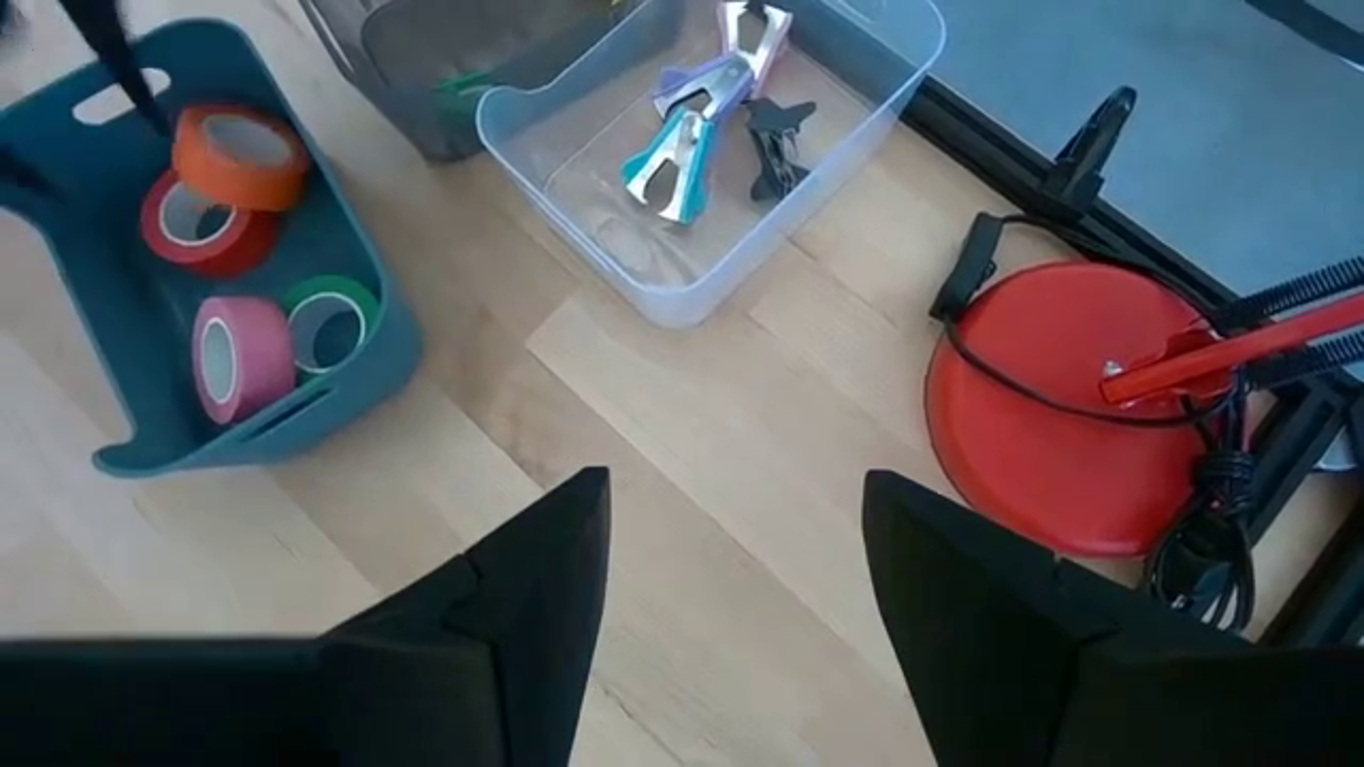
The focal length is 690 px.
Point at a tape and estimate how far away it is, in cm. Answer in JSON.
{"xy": [239, 156], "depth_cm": 36.0}
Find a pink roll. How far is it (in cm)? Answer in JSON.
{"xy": [244, 350], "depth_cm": 32.5}
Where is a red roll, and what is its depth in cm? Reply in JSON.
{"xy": [224, 254], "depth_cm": 36.8}
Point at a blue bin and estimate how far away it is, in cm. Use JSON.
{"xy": [101, 160], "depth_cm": 36.1}
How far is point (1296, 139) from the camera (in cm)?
131.9
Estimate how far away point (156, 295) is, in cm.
38.0
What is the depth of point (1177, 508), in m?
0.31
